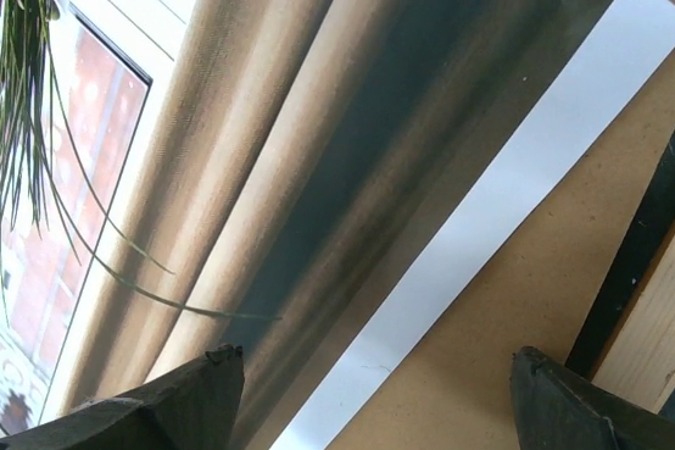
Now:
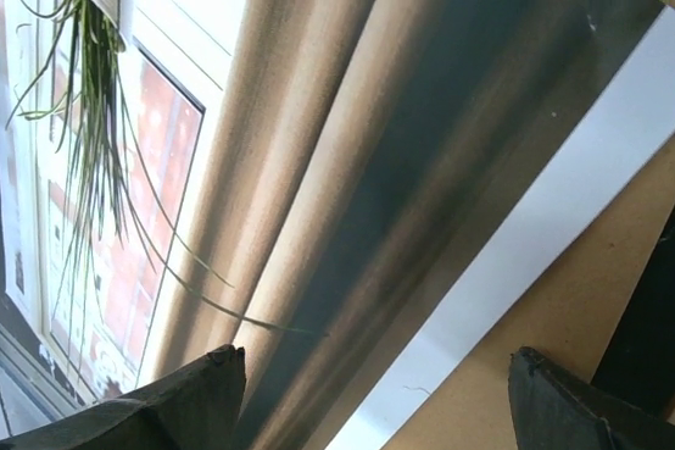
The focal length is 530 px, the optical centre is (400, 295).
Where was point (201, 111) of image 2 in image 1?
[147, 83]
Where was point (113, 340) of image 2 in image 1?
[21, 346]
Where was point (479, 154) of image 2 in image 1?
[449, 120]
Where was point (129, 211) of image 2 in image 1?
[52, 196]
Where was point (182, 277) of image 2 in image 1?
[112, 266]
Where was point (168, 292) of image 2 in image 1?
[95, 284]
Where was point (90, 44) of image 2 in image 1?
[16, 10]
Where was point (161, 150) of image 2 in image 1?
[96, 127]
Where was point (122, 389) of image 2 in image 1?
[30, 401]
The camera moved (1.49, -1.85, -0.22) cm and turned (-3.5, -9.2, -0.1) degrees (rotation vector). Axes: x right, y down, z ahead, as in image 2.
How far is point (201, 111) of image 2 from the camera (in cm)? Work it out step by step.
In image 1: (147, 83)
Lens distortion: small
Corrected for the turn = (147, 83) rotated by (3.5, 9.2, 0.1) degrees = (240, 58)
Parallax in y = 58 - 111 = -53 px
Pixels from centre = 58 - 295 = -237 px
Depth = (focal length * move down - pixels from centre * move ahead) / parallax = (530 * (-1.85) - (-237) * (-0.22)) / (-53) = (-980.5 - 52.14) / (-53) = -1032.64 / (-53) = 19.5 cm
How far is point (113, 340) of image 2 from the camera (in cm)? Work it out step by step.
In image 1: (21, 346)
Lens distortion: small
Corrected for the turn = (21, 346) rotated by (3.5, 9.2, 0.1) degrees = (138, 310)
Parallax in y = 310 - 340 = -30 px
Pixels from centre = 310 - 295 = 15 px
Depth = (focal length * move down - pixels from centre * move ahead) / parallax = (530 * (-1.85) - 15 * (-0.22)) / (-30) = (-980.5 - (-3.3)) / (-30) = -977.2 / (-30) = 32.6 cm
